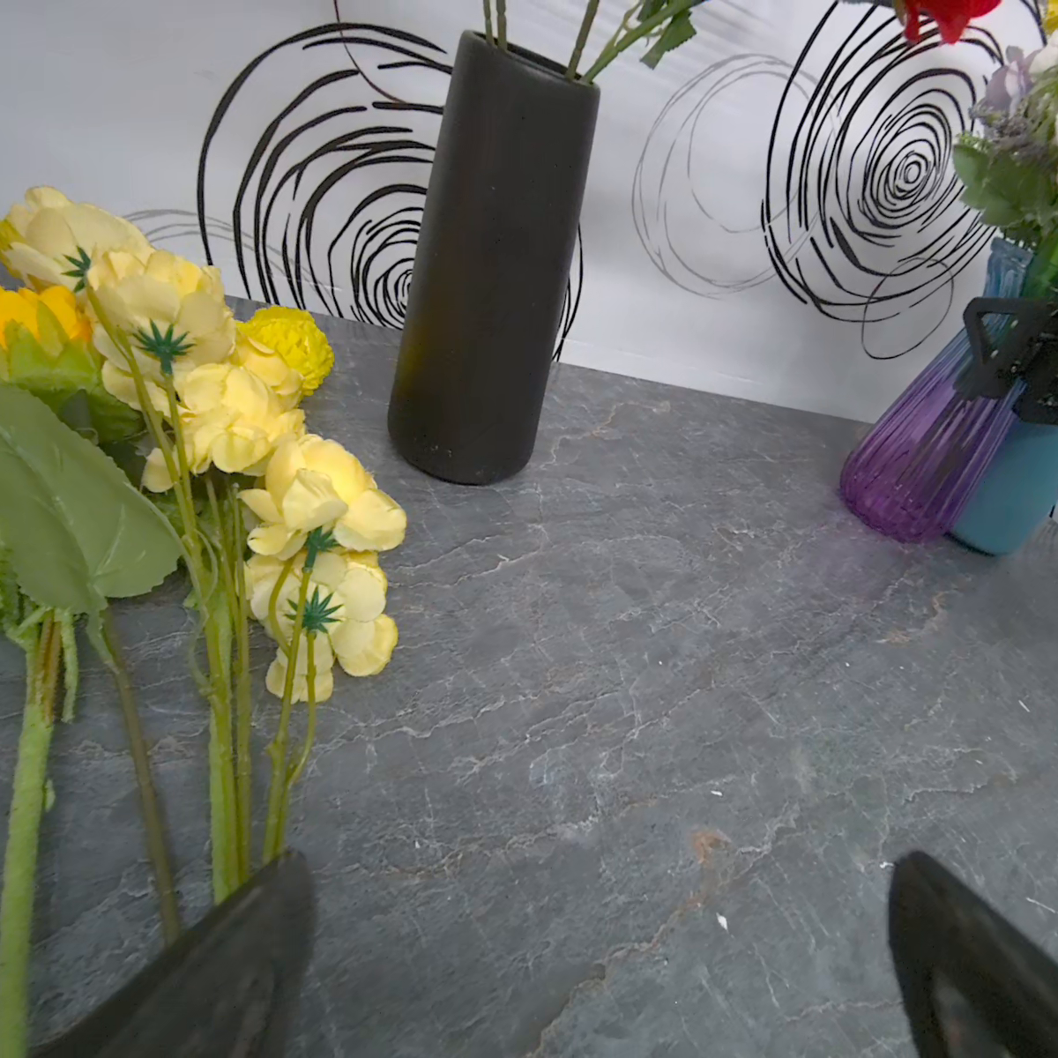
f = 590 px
What distance separates the yellow carnation at [284, 328] from the camera? Estimated at 364 millimeters.
Can you estimate how wide the black vase actually is? I'd put it at 81 millimeters.
